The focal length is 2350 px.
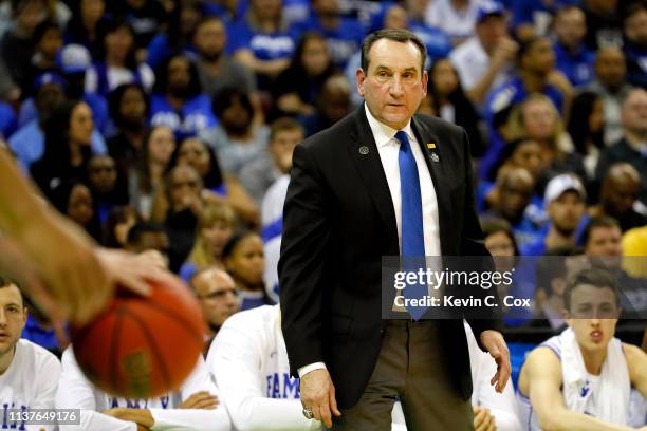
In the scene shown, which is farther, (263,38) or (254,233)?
(263,38)

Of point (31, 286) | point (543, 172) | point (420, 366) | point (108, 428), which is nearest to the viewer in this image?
point (31, 286)

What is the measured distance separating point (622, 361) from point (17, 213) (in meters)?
7.05

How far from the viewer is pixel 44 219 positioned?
4.74 m

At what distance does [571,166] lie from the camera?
19.5 m

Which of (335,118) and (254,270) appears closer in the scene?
(254,270)

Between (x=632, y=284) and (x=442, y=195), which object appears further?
(x=632, y=284)

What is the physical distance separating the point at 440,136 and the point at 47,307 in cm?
353

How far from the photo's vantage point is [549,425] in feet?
35.8

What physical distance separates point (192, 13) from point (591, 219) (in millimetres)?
6356

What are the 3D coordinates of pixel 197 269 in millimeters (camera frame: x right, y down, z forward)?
(-812, 350, 15086)

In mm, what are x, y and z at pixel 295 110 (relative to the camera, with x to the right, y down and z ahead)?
(-247, -928, 20719)

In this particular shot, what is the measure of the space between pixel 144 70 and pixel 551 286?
714cm

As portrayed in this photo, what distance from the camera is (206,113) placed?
776 inches

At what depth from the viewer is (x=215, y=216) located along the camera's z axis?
15992mm

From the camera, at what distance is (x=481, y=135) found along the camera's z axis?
20.8 metres

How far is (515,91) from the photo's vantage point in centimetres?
2262

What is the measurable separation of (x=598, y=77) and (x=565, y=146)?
1.91 metres

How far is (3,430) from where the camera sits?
10070mm

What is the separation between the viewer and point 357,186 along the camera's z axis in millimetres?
7781

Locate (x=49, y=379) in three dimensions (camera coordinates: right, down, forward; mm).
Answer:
(-1245, 746, 10656)

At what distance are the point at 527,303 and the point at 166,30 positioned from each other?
29.2ft

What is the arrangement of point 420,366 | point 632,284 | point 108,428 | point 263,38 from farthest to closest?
point 263,38 > point 632,284 > point 108,428 > point 420,366
